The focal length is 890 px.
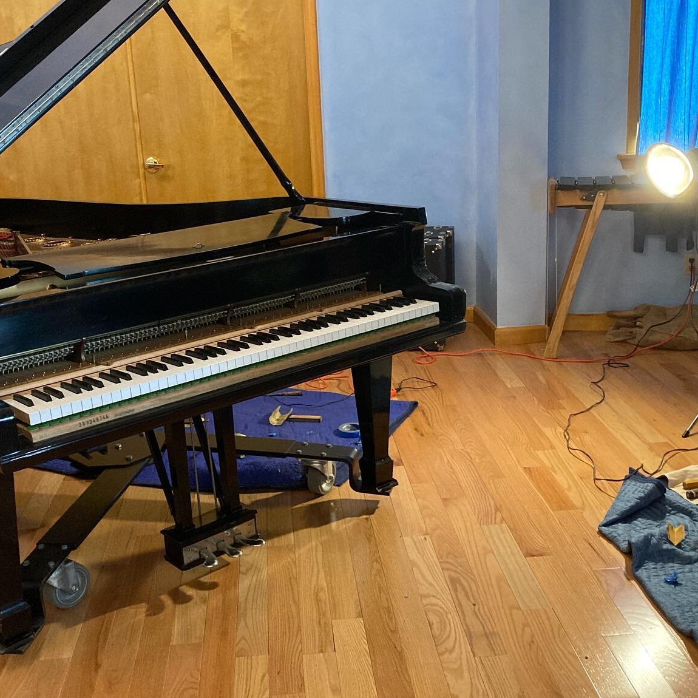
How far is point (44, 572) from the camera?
7.72ft

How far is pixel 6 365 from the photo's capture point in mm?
2030

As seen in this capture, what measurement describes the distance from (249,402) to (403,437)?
31.5 inches

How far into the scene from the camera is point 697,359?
4378 mm

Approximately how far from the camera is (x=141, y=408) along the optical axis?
6.74 ft

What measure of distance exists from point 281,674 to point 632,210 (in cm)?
315

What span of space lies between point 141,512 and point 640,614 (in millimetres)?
1628

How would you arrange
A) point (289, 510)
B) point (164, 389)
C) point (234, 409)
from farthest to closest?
point (234, 409) > point (289, 510) > point (164, 389)

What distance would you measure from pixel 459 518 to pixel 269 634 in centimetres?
81

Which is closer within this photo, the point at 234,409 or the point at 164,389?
the point at 164,389

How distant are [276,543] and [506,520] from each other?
73cm

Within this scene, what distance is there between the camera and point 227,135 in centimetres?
503

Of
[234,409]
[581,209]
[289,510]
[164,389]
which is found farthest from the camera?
[581,209]

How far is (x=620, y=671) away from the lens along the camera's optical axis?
82.9 inches

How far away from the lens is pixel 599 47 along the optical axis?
4.62 metres

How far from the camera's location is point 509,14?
433 centimetres

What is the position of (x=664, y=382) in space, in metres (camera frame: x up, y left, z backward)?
(-0.15, -1.44, -4.06)

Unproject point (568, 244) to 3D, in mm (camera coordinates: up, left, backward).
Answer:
(576, -1207, -4891)

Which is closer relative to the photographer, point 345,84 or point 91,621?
point 91,621

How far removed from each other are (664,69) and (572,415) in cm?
203

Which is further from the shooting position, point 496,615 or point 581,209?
point 581,209

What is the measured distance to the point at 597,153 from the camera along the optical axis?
4.75 m

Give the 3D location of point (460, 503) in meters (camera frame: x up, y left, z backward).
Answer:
(-0.51, -0.37, -2.97)
